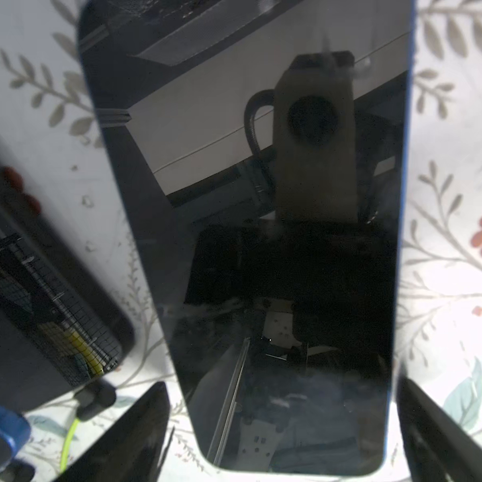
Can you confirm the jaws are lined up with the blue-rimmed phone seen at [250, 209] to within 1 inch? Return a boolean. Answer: false
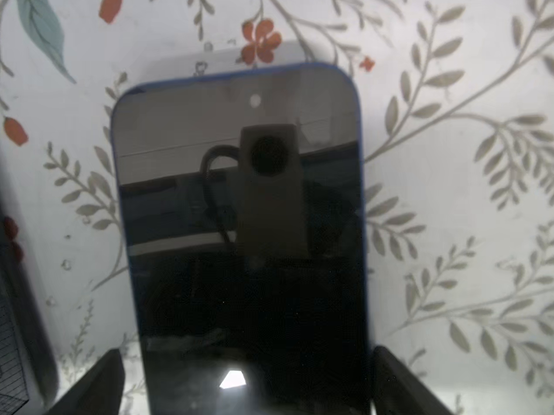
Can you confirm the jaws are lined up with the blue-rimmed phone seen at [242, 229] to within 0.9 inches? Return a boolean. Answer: false
